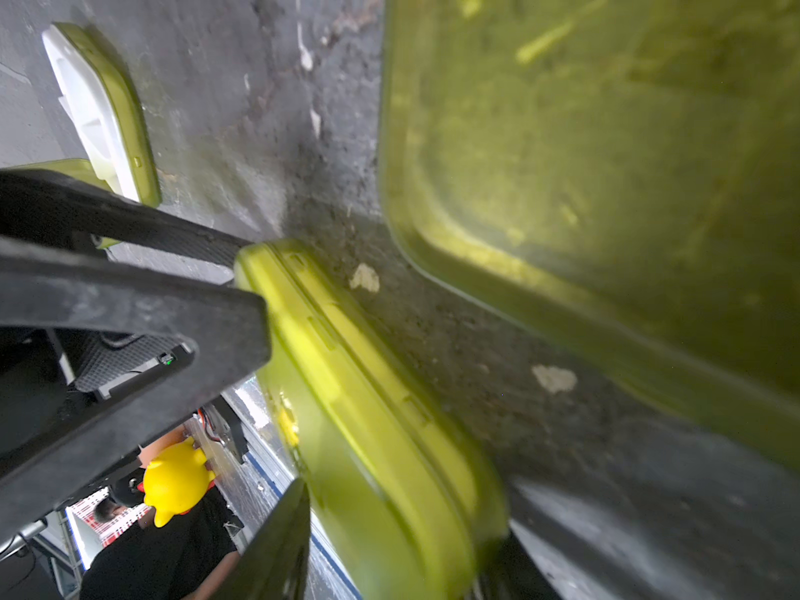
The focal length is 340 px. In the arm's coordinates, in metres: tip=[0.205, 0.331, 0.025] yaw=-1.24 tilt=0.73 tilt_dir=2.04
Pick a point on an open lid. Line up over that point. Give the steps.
Open lid: at (655, 182)
Spot straight below the gripper: (433, 445)
Offset right in the picture ≈ 0.031 m
Offset up in the picture ≈ 0.082 m
Picture right, in the arm's axes = (cos(yaw), sin(yaw)) = (cos(-1.24), sin(-1.24)) = (0.325, -0.946)
Picture up, in the arm's axes = (-sin(yaw), cos(yaw)) = (0.946, 0.325)
Move = offset right × picture right + offset up × picture up = 0.031 × (0.325, -0.946) + 0.082 × (0.946, 0.325) = (0.088, -0.003) m
Target = tip + move = (0.205, 0.331) + (0.088, -0.003) = (0.293, 0.328) m
Distance to move = √(0.088² + (-0.003)²) = 0.088 m
Already lined up (within 0.02 m)? 0.088 ≥ 0.02, so no
